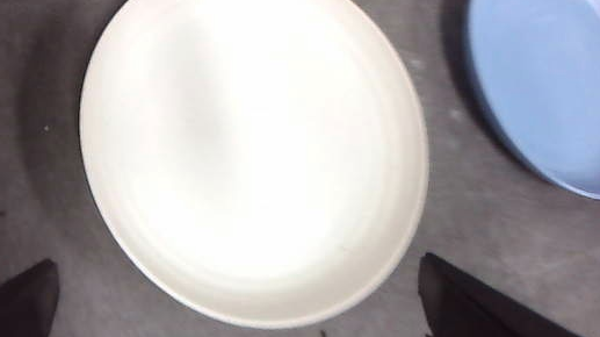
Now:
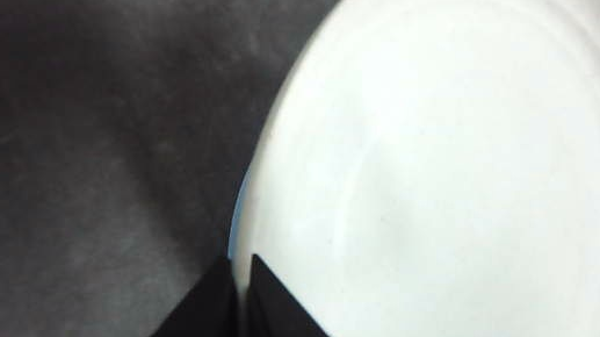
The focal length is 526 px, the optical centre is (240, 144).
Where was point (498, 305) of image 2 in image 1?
out of view
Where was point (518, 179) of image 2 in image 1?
out of view
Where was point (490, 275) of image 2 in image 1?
out of view
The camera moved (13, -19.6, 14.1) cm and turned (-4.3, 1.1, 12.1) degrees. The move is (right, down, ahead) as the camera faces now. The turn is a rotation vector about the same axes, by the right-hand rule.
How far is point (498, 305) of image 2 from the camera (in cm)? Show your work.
Match in image 1: out of view, so can't triangulate
Estimated depth ≈ 16.3 cm
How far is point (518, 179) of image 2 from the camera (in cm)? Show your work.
Match in image 1: out of view, so can't triangulate
Estimated depth ≈ 16.6 cm
